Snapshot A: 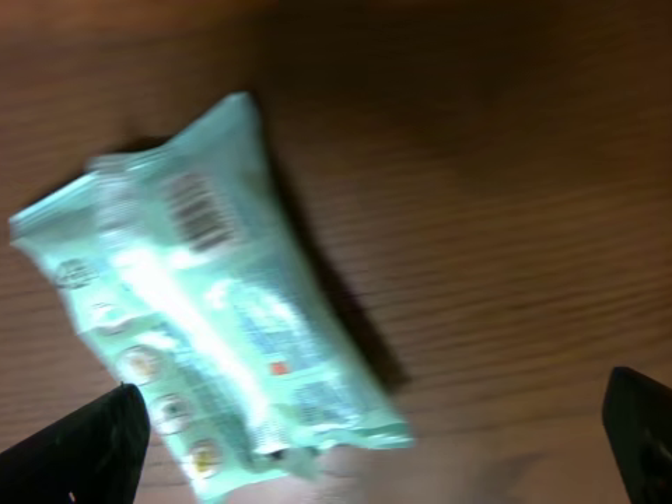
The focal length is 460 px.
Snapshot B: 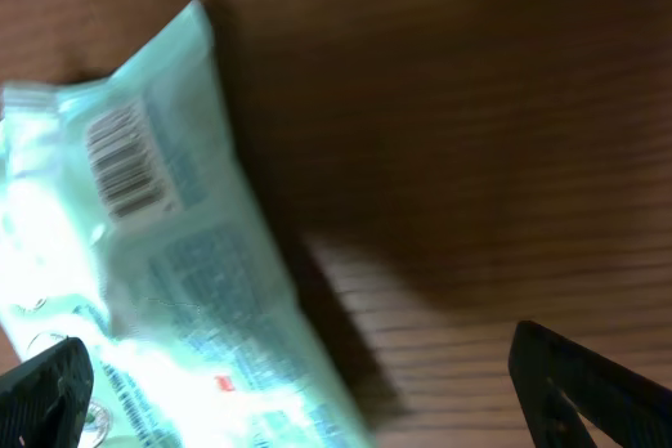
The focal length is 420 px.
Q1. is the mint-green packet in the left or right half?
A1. left

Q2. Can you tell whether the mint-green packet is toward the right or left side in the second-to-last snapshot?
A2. left

